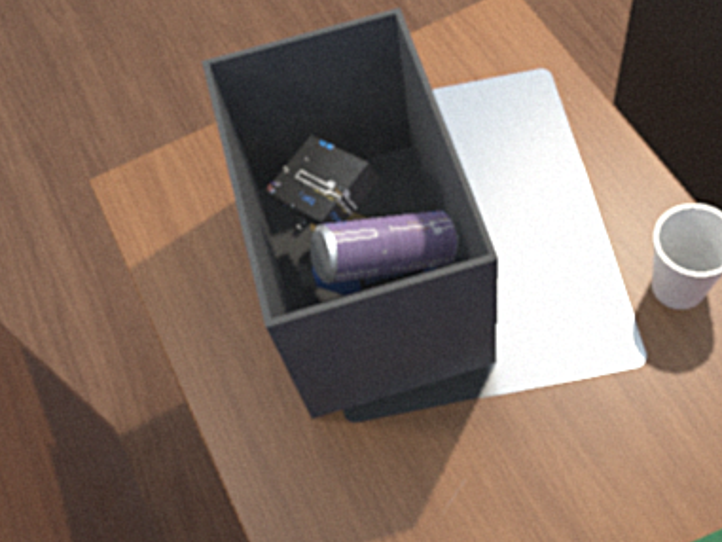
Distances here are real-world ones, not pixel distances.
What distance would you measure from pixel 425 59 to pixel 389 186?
198mm

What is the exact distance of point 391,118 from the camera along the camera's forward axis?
3.387ft

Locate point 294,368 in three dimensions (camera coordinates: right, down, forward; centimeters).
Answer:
(-5.9, 8.8, 82.7)

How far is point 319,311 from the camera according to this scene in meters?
0.749

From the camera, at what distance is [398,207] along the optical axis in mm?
1046

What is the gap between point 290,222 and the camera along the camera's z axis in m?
1.054

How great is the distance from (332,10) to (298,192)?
1288 mm

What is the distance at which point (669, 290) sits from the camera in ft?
3.000

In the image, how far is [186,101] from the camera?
200.4cm

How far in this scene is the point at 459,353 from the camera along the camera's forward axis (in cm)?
89.6

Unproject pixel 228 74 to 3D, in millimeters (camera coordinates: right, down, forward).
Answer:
(-130, -193, 913)

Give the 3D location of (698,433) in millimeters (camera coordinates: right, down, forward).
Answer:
(333, 160, 880)

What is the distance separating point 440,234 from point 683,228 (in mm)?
265

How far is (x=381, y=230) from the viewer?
834 millimetres

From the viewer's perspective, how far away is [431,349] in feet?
2.856
